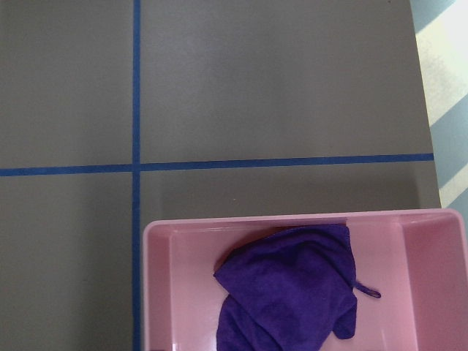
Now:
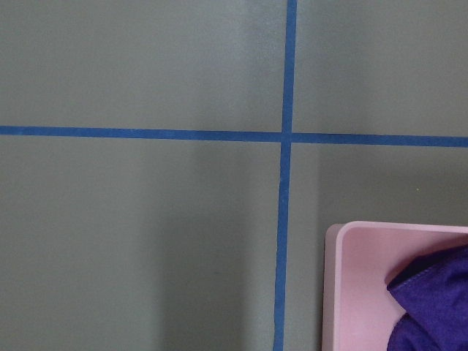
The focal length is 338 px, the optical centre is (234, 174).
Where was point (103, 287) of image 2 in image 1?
[41, 302]
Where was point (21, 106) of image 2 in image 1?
out of view
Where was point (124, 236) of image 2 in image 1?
[55, 259]
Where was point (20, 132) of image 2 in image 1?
out of view
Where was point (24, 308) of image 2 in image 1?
out of view
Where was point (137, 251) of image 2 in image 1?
[67, 270]
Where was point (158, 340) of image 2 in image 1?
[89, 338]
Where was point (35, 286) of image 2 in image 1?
out of view
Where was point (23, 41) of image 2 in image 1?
out of view
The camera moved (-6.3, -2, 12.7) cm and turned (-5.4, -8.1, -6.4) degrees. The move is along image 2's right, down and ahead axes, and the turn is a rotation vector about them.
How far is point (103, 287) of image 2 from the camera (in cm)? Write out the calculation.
Match in image 1: (41, 302)
Lens distortion: small
With the camera's turn undone = (41, 302) rotated by (5.4, 8.1, 6.4) degrees = (94, 242)
Disparity in y = 242 − 287 = -45 px
Pixels from centre = 242 − 174 = 68 px
Depth = (focal length × move down − pixels from centre × move ahead) / disparity = (338 × (-2) − 68 × 12.7) / (-45) = (-676 − 863.6) / (-45) = -1539.6 / (-45) = 34.2 cm
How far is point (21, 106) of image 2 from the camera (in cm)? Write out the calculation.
Match in image 1: out of view, so can't triangulate
Depth ≈ 37.2 cm
